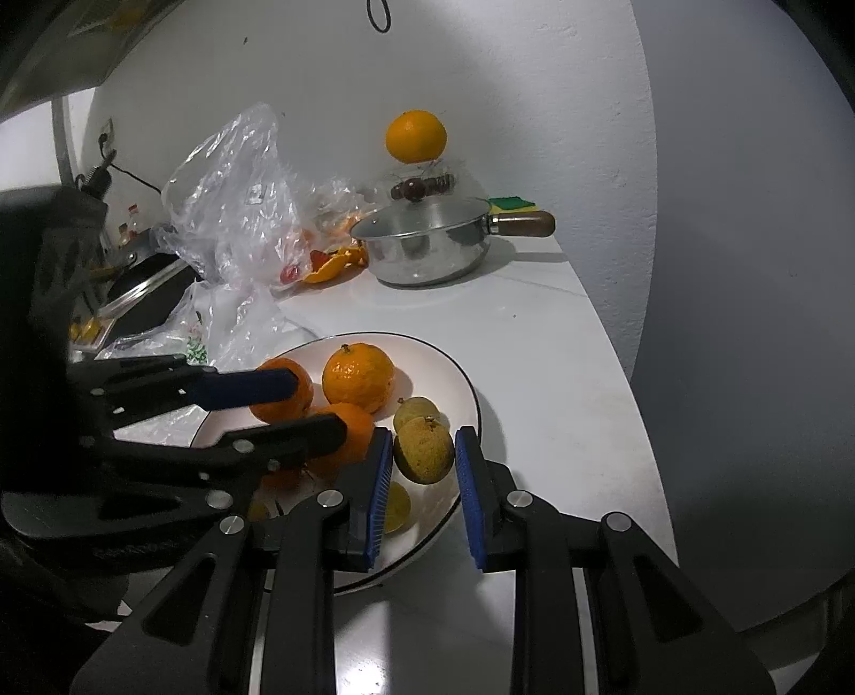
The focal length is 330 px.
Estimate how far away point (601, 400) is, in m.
0.181
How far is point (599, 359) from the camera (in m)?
0.209
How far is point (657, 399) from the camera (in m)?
0.404
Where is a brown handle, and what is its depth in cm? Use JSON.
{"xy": [535, 223], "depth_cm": 31.1}
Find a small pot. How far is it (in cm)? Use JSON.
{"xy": [434, 240], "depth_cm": 30.6}
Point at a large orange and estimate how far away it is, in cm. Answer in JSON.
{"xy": [357, 372], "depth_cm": 17.9}
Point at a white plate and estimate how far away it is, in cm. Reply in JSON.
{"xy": [426, 372], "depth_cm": 20.1}
